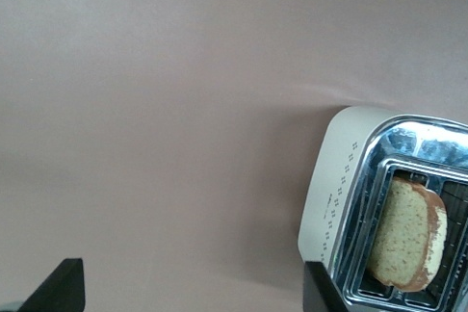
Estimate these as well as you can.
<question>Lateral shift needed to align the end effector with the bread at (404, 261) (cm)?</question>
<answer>I'd say 18.8 cm to the right.</answer>
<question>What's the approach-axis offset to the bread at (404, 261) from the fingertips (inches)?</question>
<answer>I'd say 7.1 in.</answer>
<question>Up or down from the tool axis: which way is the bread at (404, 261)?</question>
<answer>In the tool frame, pointing straight at the bread at (404, 261) requires the gripper to move down.</answer>
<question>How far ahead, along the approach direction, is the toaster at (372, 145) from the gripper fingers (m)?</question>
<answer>Around 0.211 m forward.</answer>
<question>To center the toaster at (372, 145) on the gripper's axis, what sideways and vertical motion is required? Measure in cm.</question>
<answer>It's 16.3 cm to the right and 2.3 cm up.</answer>
